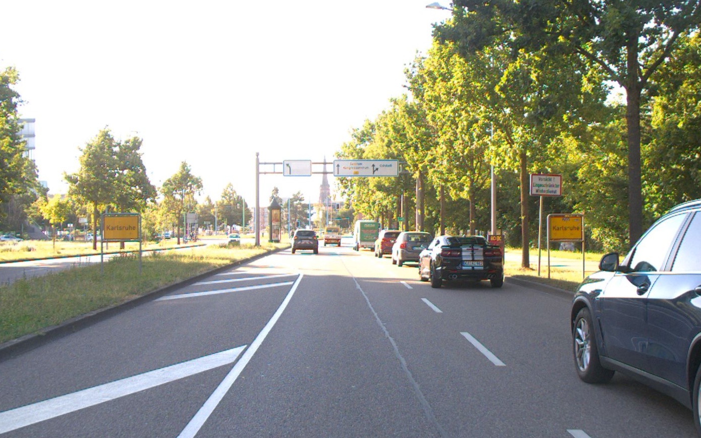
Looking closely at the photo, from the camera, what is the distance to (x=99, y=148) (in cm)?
6634

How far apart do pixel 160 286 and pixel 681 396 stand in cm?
1403

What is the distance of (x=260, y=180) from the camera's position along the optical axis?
62509mm

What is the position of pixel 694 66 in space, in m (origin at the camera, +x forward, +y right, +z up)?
(19.77, 8.44, 3.57)

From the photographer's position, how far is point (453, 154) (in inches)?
1466

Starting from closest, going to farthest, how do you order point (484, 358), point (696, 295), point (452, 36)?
1. point (696, 295)
2. point (484, 358)
3. point (452, 36)

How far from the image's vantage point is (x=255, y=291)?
1979 cm

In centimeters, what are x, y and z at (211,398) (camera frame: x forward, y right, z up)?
(734, -125, -155)

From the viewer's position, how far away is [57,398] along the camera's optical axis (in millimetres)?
7418

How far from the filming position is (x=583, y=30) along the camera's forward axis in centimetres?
1733

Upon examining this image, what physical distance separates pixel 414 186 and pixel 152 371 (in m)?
59.5

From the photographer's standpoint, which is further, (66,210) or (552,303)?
(66,210)

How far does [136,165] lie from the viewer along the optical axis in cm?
7592

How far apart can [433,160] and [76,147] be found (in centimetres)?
3517

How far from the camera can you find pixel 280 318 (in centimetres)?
1381

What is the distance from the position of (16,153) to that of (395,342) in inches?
1654

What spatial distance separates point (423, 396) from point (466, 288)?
1348 centimetres

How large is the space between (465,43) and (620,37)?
336 centimetres

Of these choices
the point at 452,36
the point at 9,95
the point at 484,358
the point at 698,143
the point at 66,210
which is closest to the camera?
the point at 484,358

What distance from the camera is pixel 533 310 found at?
15.2 meters

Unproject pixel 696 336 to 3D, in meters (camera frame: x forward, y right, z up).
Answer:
(5.83, 2.51, -0.81)

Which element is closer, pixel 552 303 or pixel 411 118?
pixel 552 303

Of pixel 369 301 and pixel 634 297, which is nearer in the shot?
pixel 634 297
